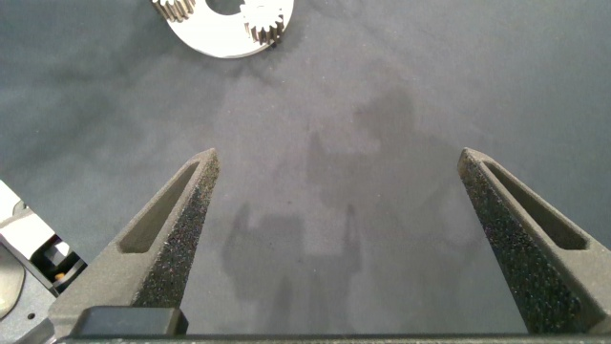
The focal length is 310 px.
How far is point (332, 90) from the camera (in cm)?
32.9
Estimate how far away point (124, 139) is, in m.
0.307
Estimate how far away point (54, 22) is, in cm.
31.7
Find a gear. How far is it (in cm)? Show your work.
Pixel: (260, 14)
Endpoints: (244, 22), (284, 22)
Size in the image = 284 - 244 = 40 px
Real size: about 3.9 cm
Depth = focal length * real size / size in the image = 310 * 3.9 / 40 = 30.2 cm
